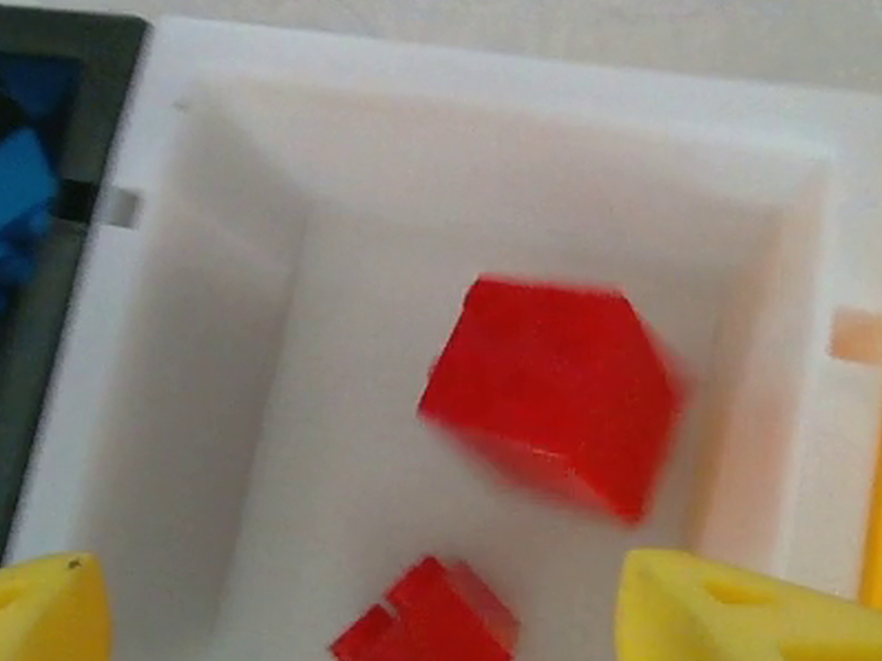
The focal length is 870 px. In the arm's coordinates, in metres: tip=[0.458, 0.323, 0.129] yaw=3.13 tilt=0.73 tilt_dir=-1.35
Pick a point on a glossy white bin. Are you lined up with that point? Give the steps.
Glossy white bin: pixel (533, 93)
Spot straight below the gripper: (460, 538)
Error right in the image ≈ 0.022 m
Error up in the image ≈ 0.072 m
Image right, in the arm's axes = (cos(yaw), sin(yaw)) = (cos(3.13), sin(3.13)) = (-1.000, 0.012)
Image up, in the arm's axes = (-sin(yaw), cos(yaw)) = (-0.012, -1.000)
Move = error right × image right + error up × image up = 0.022 × (-1.000, 0.012) + 0.072 × (-0.012, -1.000) = (-0.023, -0.072) m
Target = tip + move = (0.458, 0.323) + (-0.023, -0.072) = (0.435, 0.251) m
Distance to move = √((-0.023)² + (-0.072)²) = 0.076 m
Lined up (within 0.02 m)? 0.076 ≥ 0.02, so no
